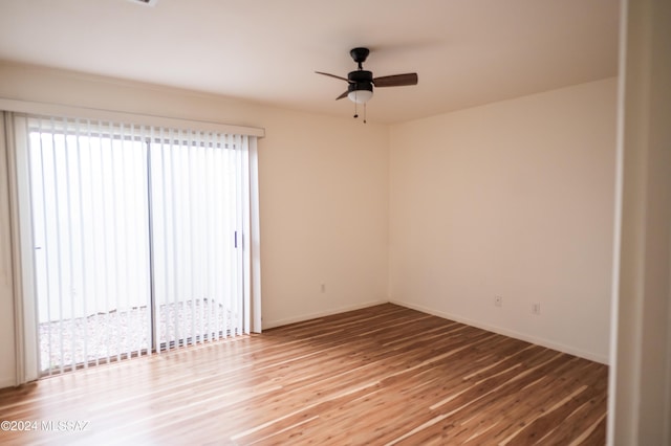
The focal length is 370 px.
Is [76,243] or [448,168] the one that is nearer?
[76,243]

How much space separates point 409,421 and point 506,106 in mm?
3345

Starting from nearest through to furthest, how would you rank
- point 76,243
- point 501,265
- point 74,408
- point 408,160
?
point 74,408 → point 76,243 → point 501,265 → point 408,160

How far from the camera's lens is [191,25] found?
2.34m

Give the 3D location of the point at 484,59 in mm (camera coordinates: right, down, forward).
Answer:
(1159, -1273, 2893)

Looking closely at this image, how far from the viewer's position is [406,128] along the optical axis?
5230 millimetres

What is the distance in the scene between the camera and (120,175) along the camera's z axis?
345cm

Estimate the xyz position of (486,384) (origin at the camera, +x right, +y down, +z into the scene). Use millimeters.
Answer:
(1236, 1322, 3041)

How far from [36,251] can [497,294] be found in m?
4.53

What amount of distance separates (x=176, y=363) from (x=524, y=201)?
3.87m

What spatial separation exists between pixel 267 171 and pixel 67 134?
1.92 meters

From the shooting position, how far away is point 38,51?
2717mm

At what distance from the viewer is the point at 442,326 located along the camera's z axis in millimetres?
4512

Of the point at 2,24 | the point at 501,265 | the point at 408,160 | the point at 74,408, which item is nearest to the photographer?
the point at 2,24

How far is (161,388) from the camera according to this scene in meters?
3.00

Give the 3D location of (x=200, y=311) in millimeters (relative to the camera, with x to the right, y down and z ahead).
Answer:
(-1426, 938, 3945)

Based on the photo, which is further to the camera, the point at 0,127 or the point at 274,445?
the point at 0,127

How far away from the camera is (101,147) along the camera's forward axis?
3.34 metres

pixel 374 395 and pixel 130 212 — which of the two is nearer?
pixel 374 395

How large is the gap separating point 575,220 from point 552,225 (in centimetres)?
21

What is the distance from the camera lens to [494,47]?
267cm

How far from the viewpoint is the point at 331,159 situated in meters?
4.91

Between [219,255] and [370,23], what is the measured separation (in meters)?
2.80
